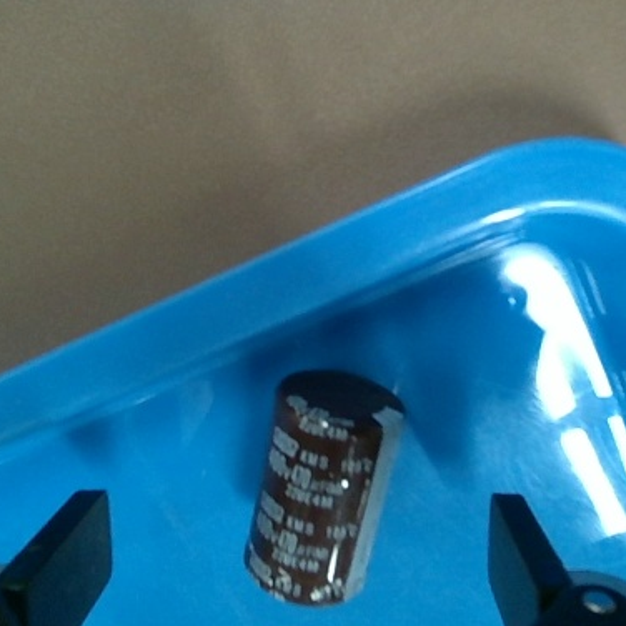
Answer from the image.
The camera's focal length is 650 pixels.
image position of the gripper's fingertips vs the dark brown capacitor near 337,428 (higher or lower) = lower
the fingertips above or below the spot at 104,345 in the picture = below
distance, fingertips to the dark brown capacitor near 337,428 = 47 mm
